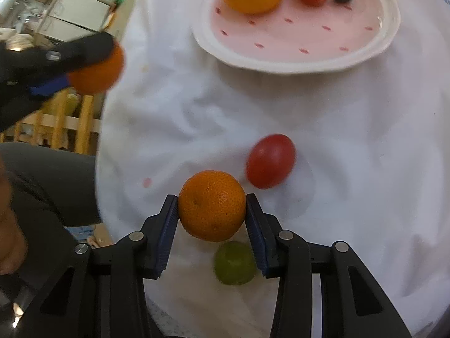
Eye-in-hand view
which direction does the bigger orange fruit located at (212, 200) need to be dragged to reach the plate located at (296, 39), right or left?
Right
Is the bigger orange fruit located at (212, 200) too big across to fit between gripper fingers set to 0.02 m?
Yes
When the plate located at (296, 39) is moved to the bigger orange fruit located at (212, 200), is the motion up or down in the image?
Down
